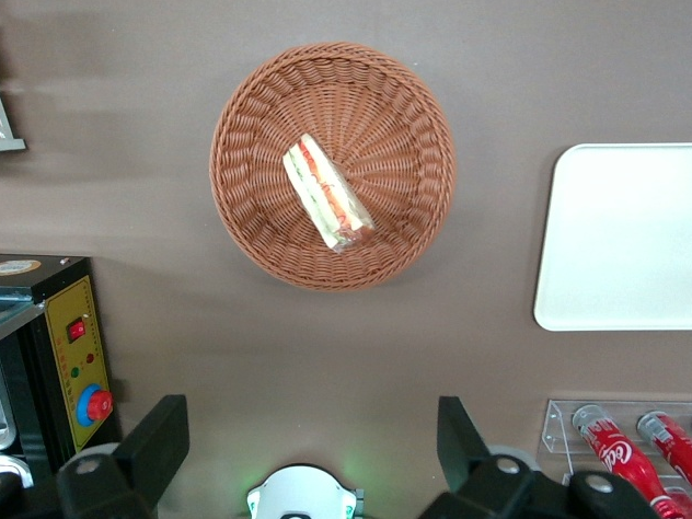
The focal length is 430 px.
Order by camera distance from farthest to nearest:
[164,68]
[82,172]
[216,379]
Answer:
1. [216,379]
2. [82,172]
3. [164,68]

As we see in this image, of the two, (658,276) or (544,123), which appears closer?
(544,123)

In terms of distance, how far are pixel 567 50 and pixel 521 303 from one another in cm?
33.6

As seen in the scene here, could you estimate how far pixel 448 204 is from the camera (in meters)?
0.519

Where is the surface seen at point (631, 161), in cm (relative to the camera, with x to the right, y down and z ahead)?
(37.4, -12.8, 55.3)

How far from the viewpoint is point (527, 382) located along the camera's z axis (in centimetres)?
66.1

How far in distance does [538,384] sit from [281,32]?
2.047 feet

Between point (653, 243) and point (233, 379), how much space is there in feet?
2.122

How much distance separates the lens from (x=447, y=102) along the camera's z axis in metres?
0.537

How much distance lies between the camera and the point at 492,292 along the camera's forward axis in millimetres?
615

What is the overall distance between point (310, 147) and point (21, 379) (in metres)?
0.453

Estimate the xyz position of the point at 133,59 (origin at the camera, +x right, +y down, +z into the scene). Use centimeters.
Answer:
(-26.3, -24.7, 52.7)

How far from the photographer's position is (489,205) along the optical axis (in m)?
0.576

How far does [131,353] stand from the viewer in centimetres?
65.6

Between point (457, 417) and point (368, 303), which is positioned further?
point (368, 303)

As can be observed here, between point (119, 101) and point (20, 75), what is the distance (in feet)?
0.401

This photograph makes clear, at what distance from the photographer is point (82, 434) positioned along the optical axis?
1.969 feet

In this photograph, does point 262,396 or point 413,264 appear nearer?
point 413,264

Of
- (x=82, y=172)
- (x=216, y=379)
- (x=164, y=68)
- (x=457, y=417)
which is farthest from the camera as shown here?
(x=216, y=379)

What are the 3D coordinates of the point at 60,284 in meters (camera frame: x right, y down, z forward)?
(-0.371, 0.032, 0.550)

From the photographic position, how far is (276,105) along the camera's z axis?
1.738 feet

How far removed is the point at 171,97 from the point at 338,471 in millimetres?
633

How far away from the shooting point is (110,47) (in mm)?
524
